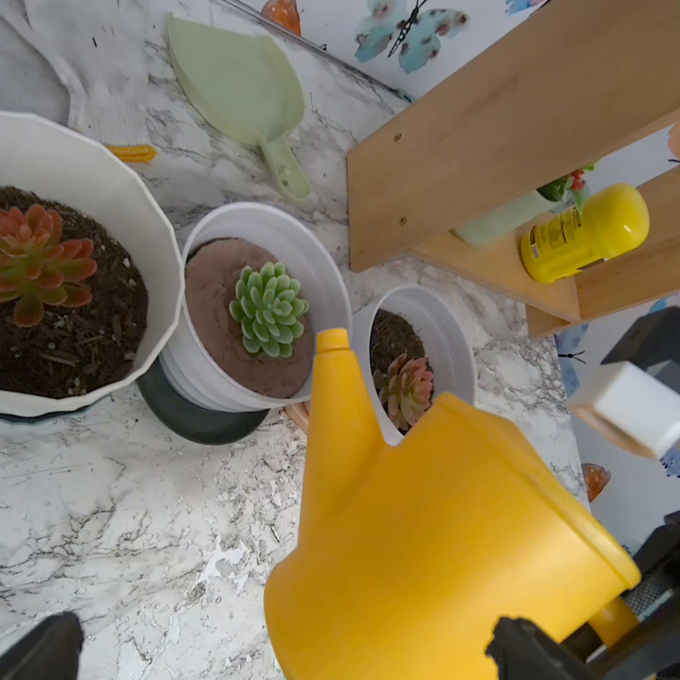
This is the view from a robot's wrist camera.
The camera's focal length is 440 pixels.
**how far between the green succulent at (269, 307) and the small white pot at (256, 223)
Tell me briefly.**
Around 6.7 cm, point to point.

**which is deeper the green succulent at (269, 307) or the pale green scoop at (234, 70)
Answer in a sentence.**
That's the pale green scoop.

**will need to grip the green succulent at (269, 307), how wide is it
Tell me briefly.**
Probably around 4.8 cm.

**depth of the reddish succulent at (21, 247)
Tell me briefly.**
About 21.9 cm from the camera.

